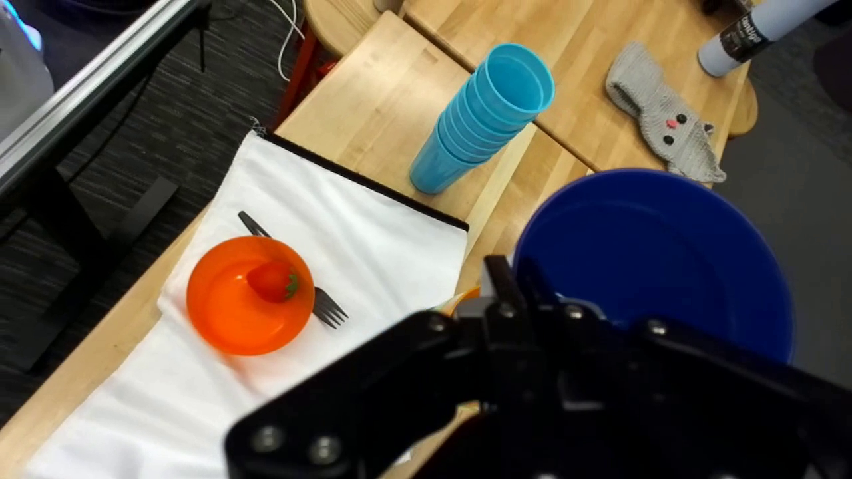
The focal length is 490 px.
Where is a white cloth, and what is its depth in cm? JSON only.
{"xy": [385, 239], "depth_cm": 59.8}
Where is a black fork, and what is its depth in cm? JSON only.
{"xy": [326, 306], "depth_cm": 54.4}
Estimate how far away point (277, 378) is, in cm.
50.5
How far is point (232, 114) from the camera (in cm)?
156.6
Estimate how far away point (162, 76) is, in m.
1.515
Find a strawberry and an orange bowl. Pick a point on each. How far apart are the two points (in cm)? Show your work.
Strawberry: pixel (269, 281), depth ≈ 49.6 cm
Orange bowl: pixel (225, 316), depth ≈ 49.6 cm
Difference across the image ≈ 5.7 cm
Depth difference = 49.6 − 49.6 = 0.0 cm
Total distance = √(difference across the image² + depth difference²) = √(5.7² + 0.0²) = 5.7 cm
